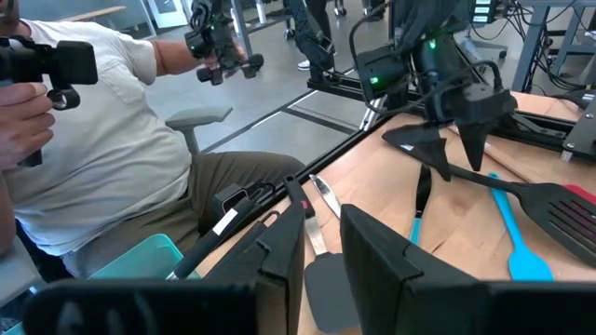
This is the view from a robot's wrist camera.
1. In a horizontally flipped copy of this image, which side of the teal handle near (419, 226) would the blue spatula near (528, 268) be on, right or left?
left
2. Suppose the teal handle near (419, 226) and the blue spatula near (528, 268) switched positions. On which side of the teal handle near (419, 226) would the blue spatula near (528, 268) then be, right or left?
left
